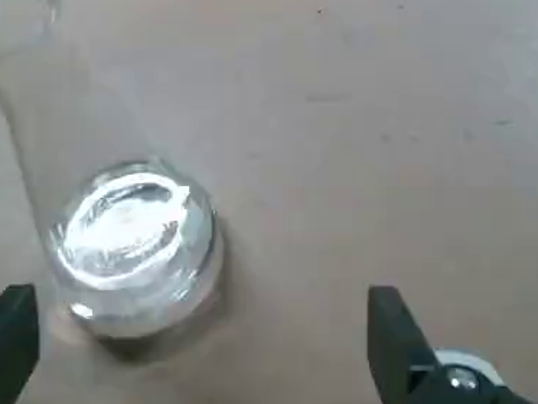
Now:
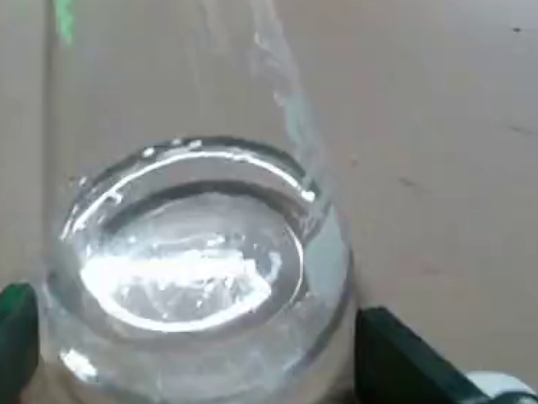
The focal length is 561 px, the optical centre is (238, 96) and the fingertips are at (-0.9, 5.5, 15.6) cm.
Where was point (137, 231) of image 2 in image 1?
[92, 231]
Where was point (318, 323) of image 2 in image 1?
[202, 250]
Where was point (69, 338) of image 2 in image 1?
[72, 298]
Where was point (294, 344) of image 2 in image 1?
[191, 265]
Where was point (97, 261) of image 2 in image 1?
[76, 255]
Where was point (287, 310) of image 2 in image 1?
[182, 249]
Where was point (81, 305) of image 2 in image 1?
[74, 280]
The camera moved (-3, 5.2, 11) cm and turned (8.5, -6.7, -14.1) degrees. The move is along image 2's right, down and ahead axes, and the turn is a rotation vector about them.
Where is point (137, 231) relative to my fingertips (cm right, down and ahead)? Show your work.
Same point in image 1: (92, 231)
Lens distortion: small
With the camera's turn undone = (92, 231) rotated by (-8.5, 6.7, 14.1) degrees = (116, 284)
Parallax in y = 284 - 231 = 53 px
Pixels from centre = 284 - 96 = 188 px
Depth = (focal length · move down - pixels from centre · move ahead) / parallax = (561 · 5.2 - 188 · 11) / 53 = (2917.2 - 2068) / 53 = 849.2 / 53 = 16.0 cm
Right of the camera = (x - centre x) · depth / focal length = (137 - 238) · 16.0 / 561 = -2.9 cm
Down from the camera = (y - centre y) · depth / focal length = (231 - 96) · 16.0 / 561 = 3.9 cm
Offset = (right, down, depth) - fingertips = (-2.9, 3.9, 16.0) - (-0.9, 5.5, 15.6) = (-2.0, -1.6, 0.4) cm
Between the fingers? maybe
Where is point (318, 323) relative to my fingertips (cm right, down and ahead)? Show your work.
Same point in image 1: (202, 250)
Lens distortion: small
With the camera's turn undone = (202, 250) rotated by (-8.5, 6.7, 14.1) degrees = (218, 336)
Parallax in x = 218 - 318 = -100 px
Pixels from centre = 218 - 238 = -20 px
Depth = (focal length · move right - pixels from centre · move ahead) / parallax = (561 · (-3) - (-20) · 11) / (-100) = (-1683 - (-220)) / (-100) = -1463 / (-100) = 14.6 cm
Right of the camera = (x - centre x) · depth / focal length = (318 - 238) · 14.6 / 561 = 2.1 cm
Down from the camera = (y - centre y) · depth / focal length = (323 - 96) · 14.6 / 561 = 5.9 cm
Offset = (right, down, depth) - fingertips = (2.1, 5.9, 14.6) - (-0.9, 5.5, 15.6) = (3.0, 0.4, -1.0) cm
Between the fingers? maybe
